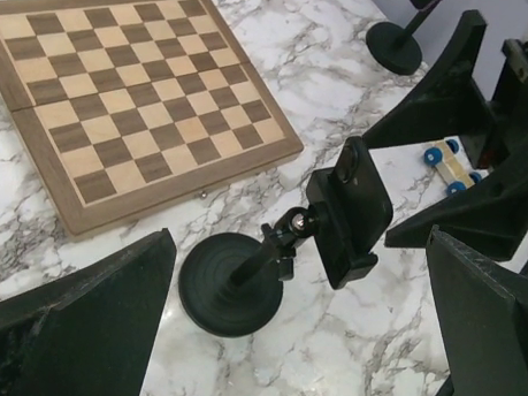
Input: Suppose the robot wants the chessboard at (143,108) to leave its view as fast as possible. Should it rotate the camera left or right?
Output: right
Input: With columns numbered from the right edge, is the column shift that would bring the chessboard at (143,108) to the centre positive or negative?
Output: negative
